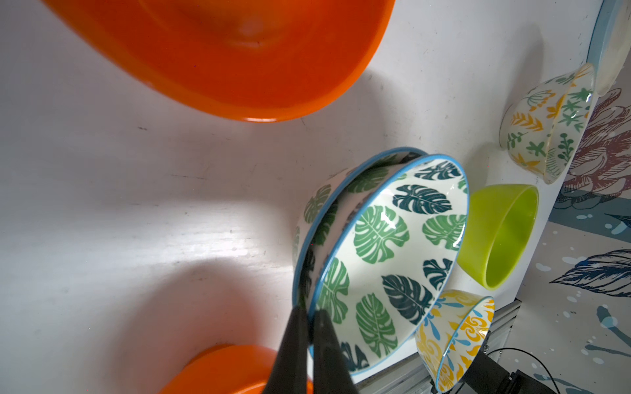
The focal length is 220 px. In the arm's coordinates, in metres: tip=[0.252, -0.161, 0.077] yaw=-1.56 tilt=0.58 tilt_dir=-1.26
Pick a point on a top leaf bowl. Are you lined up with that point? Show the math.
Top leaf bowl: pixel (388, 264)
Where the gripper would land: (260, 247)
Gap right in the picture: about 0.087 m
Gap up in the picture: about -0.023 m
Picture right, in the arm's axes = (cos(yaw), sin(yaw)) = (cos(-1.56), sin(-1.56)) = (0.011, -1.000)
Picture up, in the arm's axes = (-sin(yaw), cos(yaw)) = (1.000, 0.011)
Move = gap right * picture right + gap up * picture up = 0.087 * (0.011, -1.000) + (-0.023) * (1.000, 0.011) = (-0.022, -0.087) m
New position = tip + move = (0.252, -0.161) + (-0.022, -0.087) = (0.230, -0.248) m
Distance to move = sqrt((-0.022)^2 + (-0.087)^2) = 0.090 m
Lined up (within 0.02 m)? 0.090 >= 0.02, so no
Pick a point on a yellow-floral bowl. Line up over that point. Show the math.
Yellow-floral bowl: pixel (452, 331)
Where the gripper would land: (260, 247)
Gap right in the picture: about 0.181 m
Gap up in the picture: about -0.124 m
Picture right, in the arm's axes = (cos(yaw), sin(yaw)) = (cos(-1.56), sin(-1.56)) = (0.011, -1.000)
Picture up, in the arm's axes = (-sin(yaw), cos(yaw)) = (1.000, 0.011)
Move = gap right * picture right + gap up * picture up = 0.181 * (0.011, -1.000) + (-0.124) * (1.000, 0.011) = (-0.122, -0.182) m
New position = tip + move = (0.252, -0.161) + (-0.122, -0.182) = (0.130, -0.343) m
Distance to move = sqrt((-0.122)^2 + (-0.182)^2) = 0.219 m
Lined up before moving (within 0.02 m)? 0.219 >= 0.02, so no
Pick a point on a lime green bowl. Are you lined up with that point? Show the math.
Lime green bowl: pixel (502, 207)
Where the gripper would land: (260, 247)
Gap right in the picture: about 0.215 m
Gap up in the picture: about 0.002 m
Picture right, in the arm's axes = (cos(yaw), sin(yaw)) = (cos(-1.56), sin(-1.56)) = (0.011, -1.000)
Picture up, in the arm's axes = (-sin(yaw), cos(yaw)) = (1.000, 0.011)
Move = gap right * picture right + gap up * picture up = 0.215 * (0.011, -1.000) + 0.002 * (1.000, 0.011) = (0.004, -0.215) m
New position = tip + move = (0.252, -0.161) + (0.004, -0.215) = (0.256, -0.376) m
Distance to move = sqrt(0.004^2 + (-0.215)^2) = 0.215 m
Lined up (within 0.02 m)? 0.215 >= 0.02, so no
